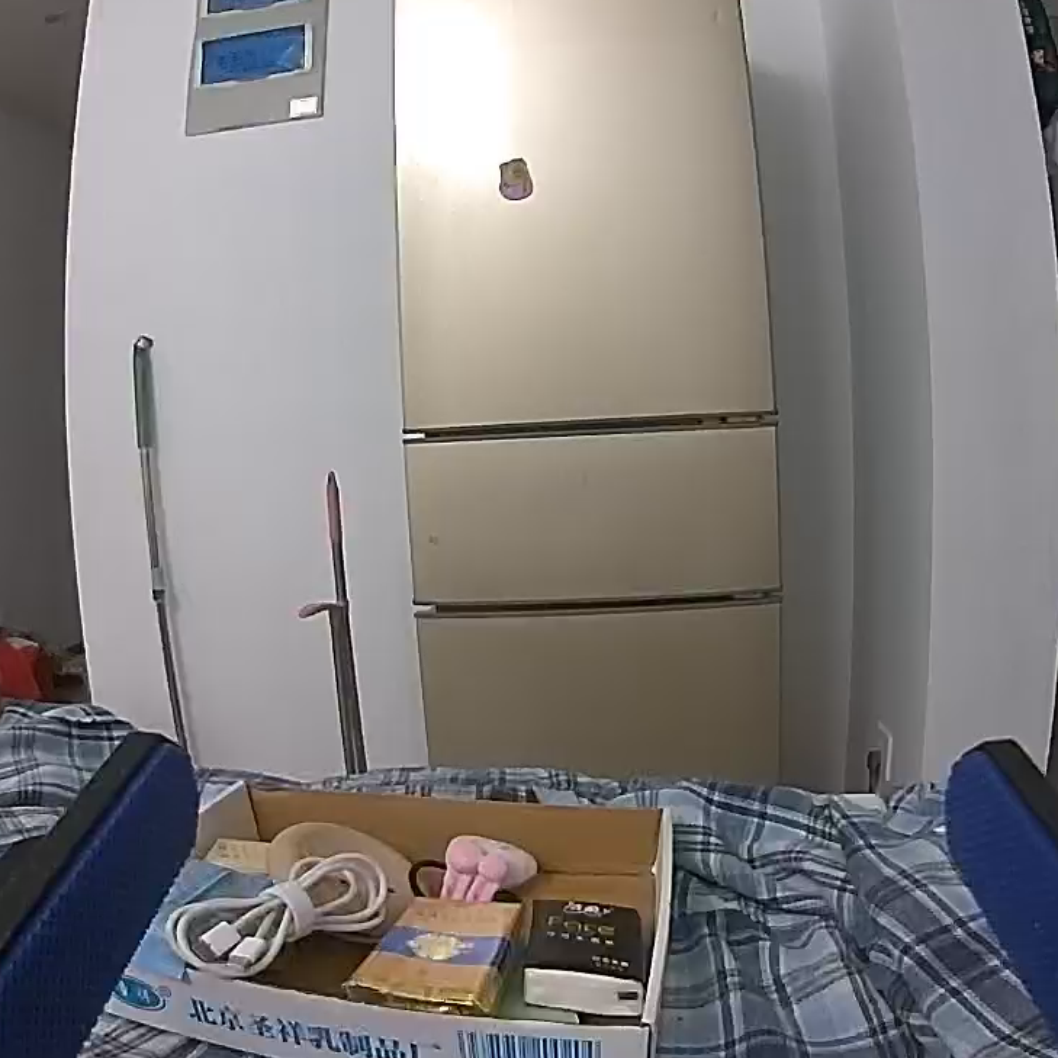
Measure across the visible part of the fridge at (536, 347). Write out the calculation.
Physical size ≈ 51.9 cm
Opposite edges: (402, 352), (769, 339)
Size in the image = √((769 - 402)² + (352 - 339)²) = 367 px
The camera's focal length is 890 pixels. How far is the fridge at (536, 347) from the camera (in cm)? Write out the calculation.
Distance = focal length · physical size / size in the image = 890 · 51.9 / 367 = 125.9 cm
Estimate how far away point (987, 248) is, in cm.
126.1
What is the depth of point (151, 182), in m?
1.777
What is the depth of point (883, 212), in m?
1.449
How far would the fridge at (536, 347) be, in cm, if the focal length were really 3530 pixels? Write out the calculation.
Distance = focal length · physical size / size in the image = 3530 · 51.9 / 367 = 499.2 cm
